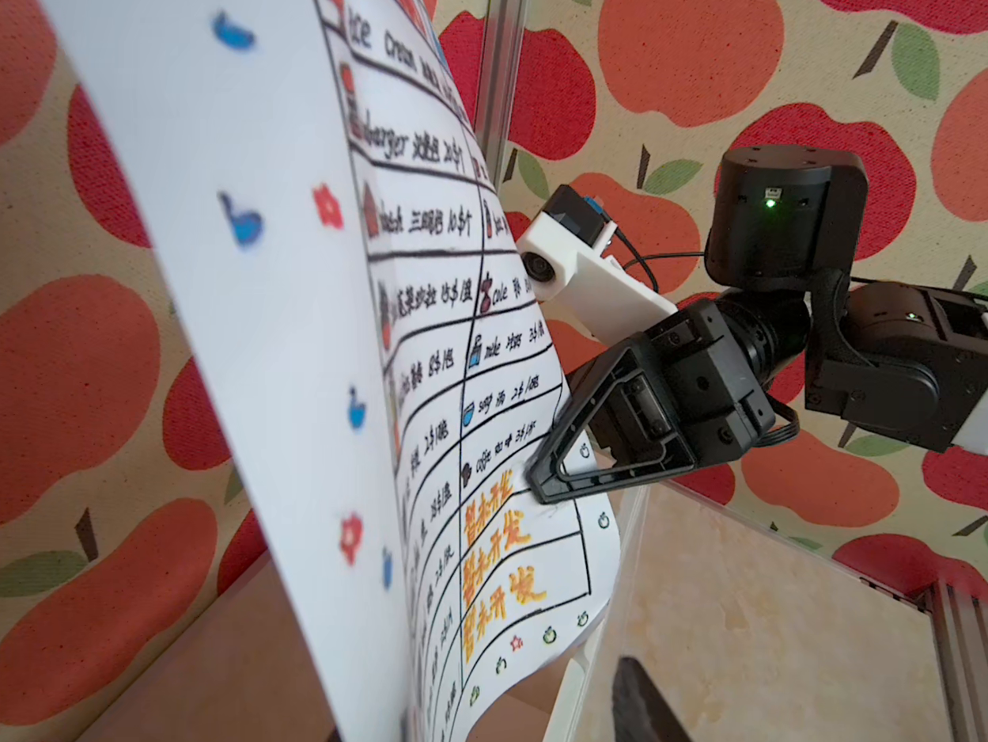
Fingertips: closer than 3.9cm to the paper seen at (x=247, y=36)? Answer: no
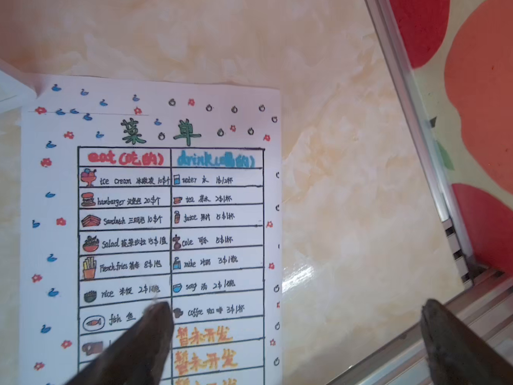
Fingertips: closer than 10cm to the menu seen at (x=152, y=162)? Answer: no
